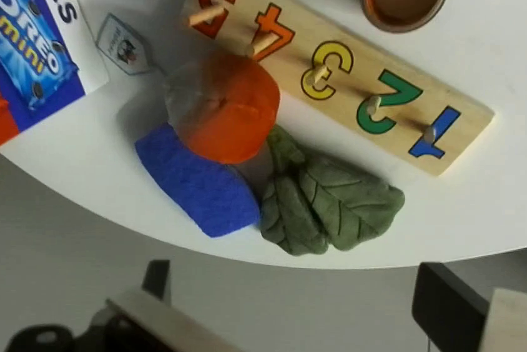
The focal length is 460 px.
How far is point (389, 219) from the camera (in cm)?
33.8
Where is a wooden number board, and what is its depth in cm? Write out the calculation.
Position in the image: (345, 92)
Edges: (311, 106), (352, 33)
Span in pixels = √((352 - 311)² + (106 - 33)²) = 84 px
Actual span ≈ 5.5 cm
Distance from the camera = focal length × actual span / span in pixels = 460 × 5.5 / 84 = 30.1 cm
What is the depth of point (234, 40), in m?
0.325
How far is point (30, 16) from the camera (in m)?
0.322
